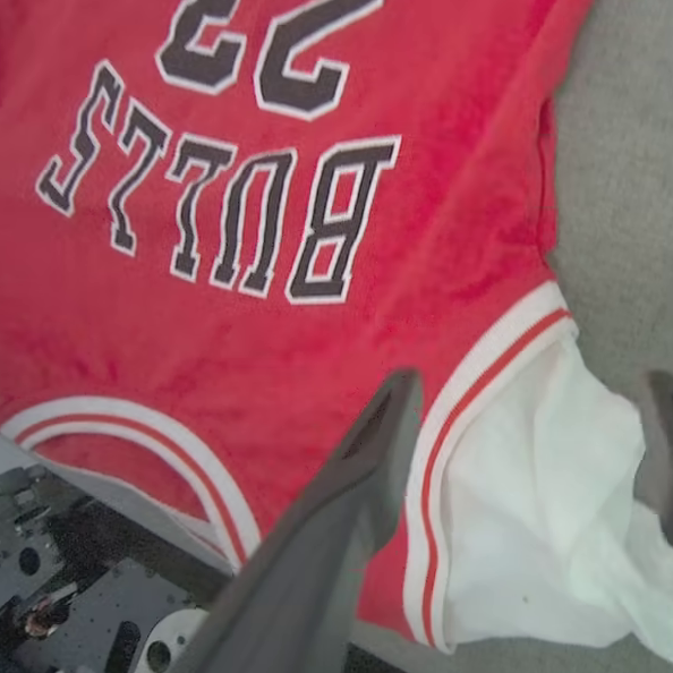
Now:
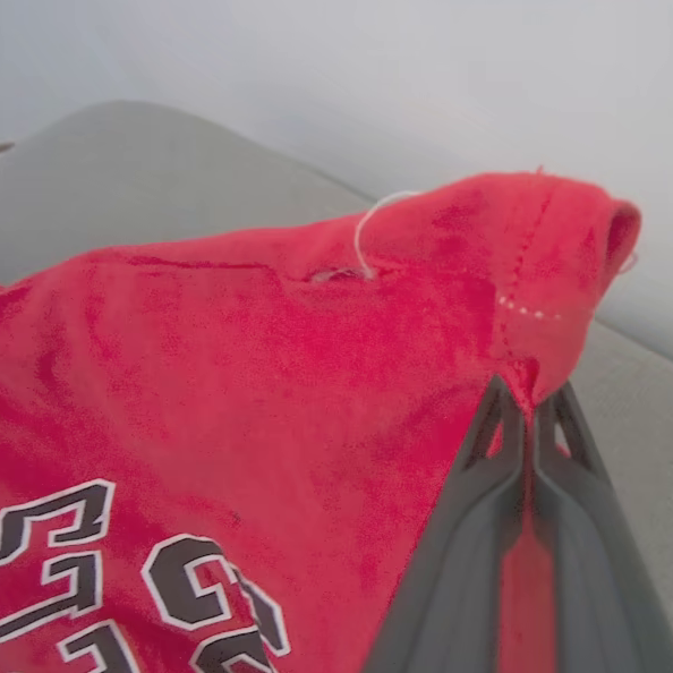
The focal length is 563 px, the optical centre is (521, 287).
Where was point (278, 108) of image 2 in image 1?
out of view
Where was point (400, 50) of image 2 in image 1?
out of view
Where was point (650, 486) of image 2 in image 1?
out of view
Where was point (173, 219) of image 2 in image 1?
out of view
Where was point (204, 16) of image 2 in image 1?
out of view
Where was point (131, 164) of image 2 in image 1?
out of view
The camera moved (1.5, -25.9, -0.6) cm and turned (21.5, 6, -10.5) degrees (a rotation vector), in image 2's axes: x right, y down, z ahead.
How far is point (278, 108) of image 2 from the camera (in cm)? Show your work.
In image 1: out of view, so can't triangulate
Depth ≈ 59.3 cm
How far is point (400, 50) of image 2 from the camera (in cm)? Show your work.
In image 1: out of view, so can't triangulate
Depth ≈ 45.2 cm
